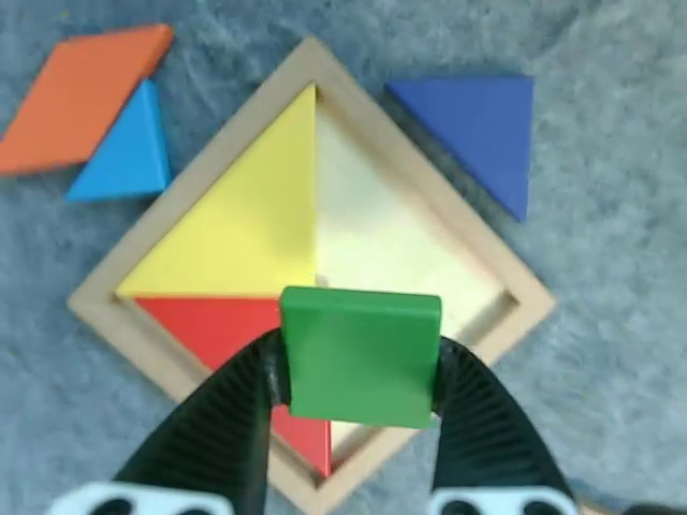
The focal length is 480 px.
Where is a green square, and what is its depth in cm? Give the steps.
Pixel: (360, 355)
Opposite edges: (262, 351), (437, 362)
Size in pixels = sqrt((437 - 262)^2 + (362 - 351)^2) = 175 px
True size ≈ 4.0 cm
Distance from the camera = focal length * true size / size in pixels = 480 * 4.0 / 175 = 11.0 cm
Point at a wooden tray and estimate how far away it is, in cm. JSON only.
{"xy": [516, 307], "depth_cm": 16.9}
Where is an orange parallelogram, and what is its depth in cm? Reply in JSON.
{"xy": [79, 79], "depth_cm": 15.2}
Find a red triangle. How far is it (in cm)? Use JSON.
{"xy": [220, 322], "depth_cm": 16.6}
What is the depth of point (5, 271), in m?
0.171
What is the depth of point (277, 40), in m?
0.160
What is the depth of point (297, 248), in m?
0.162
